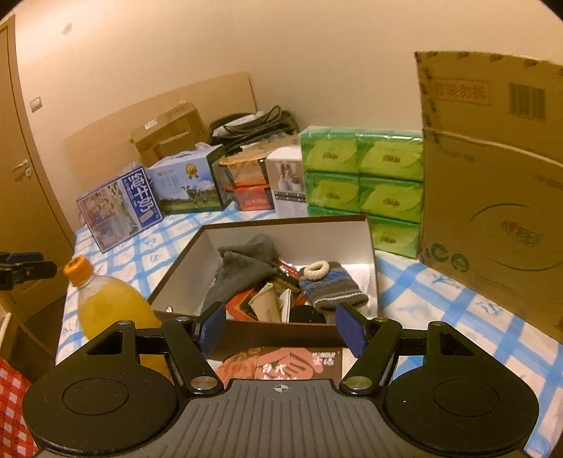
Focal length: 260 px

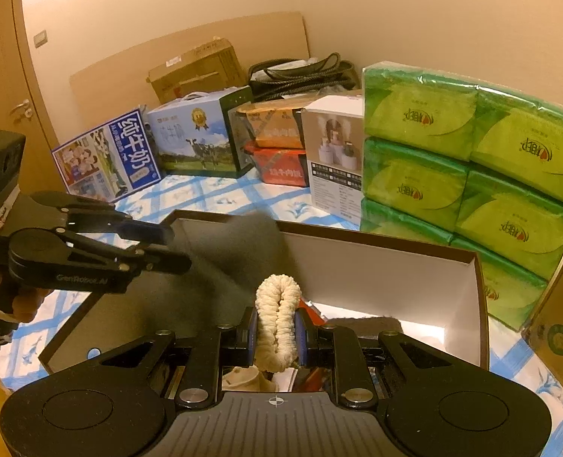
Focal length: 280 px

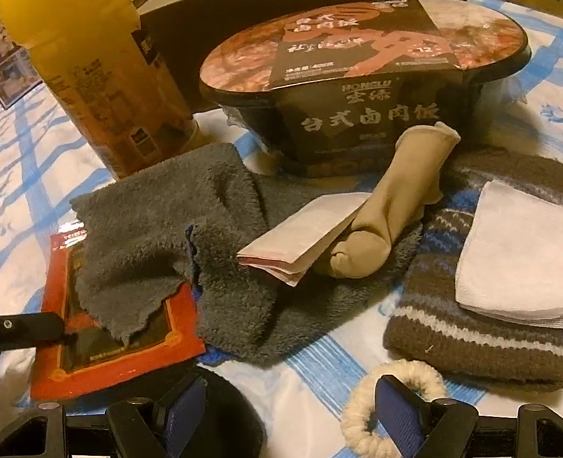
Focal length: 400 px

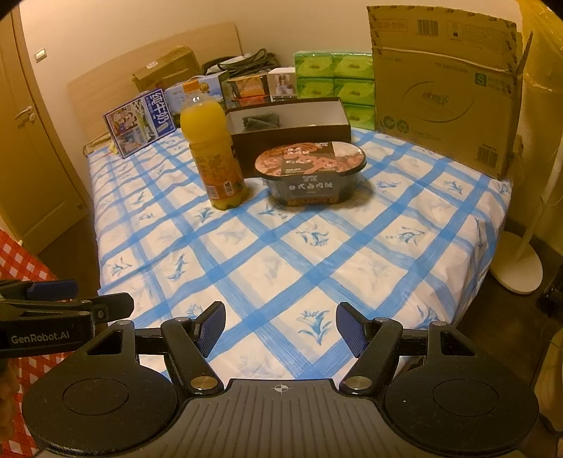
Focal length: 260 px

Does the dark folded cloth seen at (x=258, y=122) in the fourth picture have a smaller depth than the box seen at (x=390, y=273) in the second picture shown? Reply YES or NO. NO
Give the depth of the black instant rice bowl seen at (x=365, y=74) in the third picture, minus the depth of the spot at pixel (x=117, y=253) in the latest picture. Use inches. -12.2 inches
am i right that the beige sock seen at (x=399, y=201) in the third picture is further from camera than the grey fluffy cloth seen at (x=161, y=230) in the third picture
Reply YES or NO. NO
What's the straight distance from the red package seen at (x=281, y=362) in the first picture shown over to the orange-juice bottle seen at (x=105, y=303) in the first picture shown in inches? 8.2 inches
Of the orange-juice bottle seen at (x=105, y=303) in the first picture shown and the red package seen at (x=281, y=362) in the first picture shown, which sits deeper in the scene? the red package
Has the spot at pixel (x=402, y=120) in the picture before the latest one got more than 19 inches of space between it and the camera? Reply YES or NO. NO
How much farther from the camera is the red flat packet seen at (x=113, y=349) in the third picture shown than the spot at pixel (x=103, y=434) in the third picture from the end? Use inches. 7.3 inches
